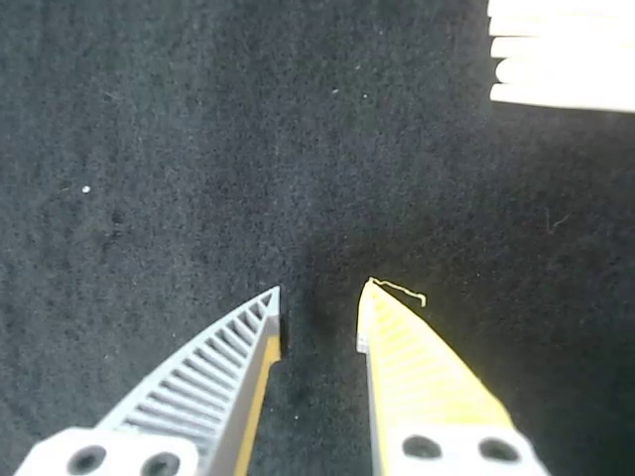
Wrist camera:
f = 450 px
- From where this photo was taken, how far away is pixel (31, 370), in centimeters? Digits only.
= 14.8
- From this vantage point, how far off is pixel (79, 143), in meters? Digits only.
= 0.135
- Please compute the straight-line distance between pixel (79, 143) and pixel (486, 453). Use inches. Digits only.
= 5.1
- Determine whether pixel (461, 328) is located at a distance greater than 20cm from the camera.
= No
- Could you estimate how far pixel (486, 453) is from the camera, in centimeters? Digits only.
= 6.4
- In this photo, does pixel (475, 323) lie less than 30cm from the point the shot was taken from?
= Yes
